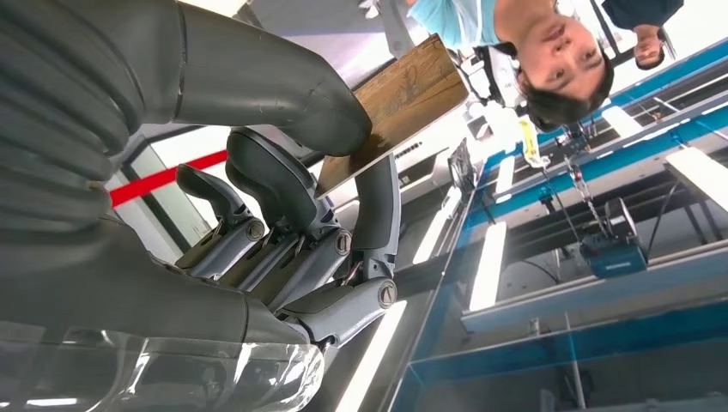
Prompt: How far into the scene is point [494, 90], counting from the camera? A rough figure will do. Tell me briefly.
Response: 2.0 meters.

